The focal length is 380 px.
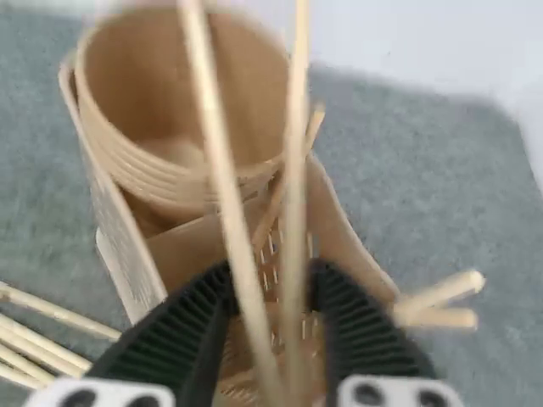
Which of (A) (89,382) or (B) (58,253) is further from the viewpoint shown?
(B) (58,253)

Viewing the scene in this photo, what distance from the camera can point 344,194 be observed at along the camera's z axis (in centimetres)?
37.1

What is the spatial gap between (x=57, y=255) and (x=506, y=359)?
37.6 cm

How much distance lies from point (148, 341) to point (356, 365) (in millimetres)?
48

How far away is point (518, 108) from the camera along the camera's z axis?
52.9cm

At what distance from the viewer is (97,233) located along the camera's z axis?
0.877ft

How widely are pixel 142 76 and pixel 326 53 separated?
32.9 centimetres

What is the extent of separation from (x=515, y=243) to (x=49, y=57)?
496 mm

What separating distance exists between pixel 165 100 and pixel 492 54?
1.460 feet

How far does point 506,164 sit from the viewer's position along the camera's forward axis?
1.605 feet

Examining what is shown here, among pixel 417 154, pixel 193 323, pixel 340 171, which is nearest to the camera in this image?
pixel 193 323

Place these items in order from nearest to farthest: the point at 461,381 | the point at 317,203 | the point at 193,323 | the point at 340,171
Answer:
the point at 193,323, the point at 317,203, the point at 461,381, the point at 340,171

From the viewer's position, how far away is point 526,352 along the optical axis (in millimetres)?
354

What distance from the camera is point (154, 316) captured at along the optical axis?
9.5 centimetres

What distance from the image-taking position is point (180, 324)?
0.094m

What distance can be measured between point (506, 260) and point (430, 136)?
164 millimetres

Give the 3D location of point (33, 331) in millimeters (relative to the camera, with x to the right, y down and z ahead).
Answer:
(-148, 77, 230)

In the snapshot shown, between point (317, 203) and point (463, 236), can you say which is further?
point (463, 236)

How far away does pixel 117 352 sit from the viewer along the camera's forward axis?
8.4cm

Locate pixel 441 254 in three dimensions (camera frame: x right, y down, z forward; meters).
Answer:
(0.158, 0.050, 0.376)

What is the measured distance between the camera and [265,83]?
0.514ft

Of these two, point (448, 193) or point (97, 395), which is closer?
point (97, 395)

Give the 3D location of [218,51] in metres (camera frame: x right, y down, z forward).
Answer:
(-0.025, -0.062, 0.156)
